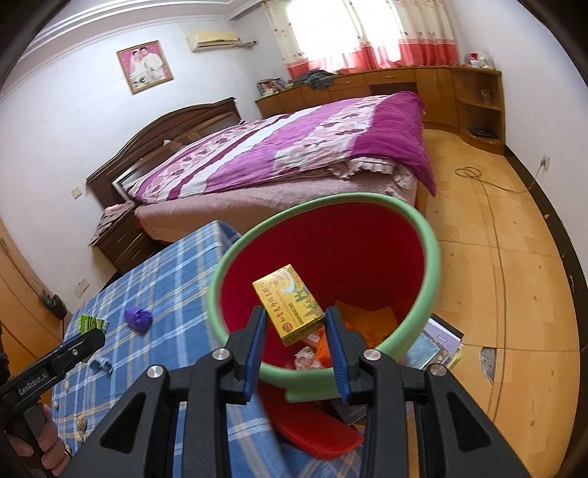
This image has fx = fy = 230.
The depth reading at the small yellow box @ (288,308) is 12 centimetres.
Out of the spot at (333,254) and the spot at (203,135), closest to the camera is the spot at (333,254).
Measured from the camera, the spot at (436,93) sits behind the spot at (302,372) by 144 centimetres.
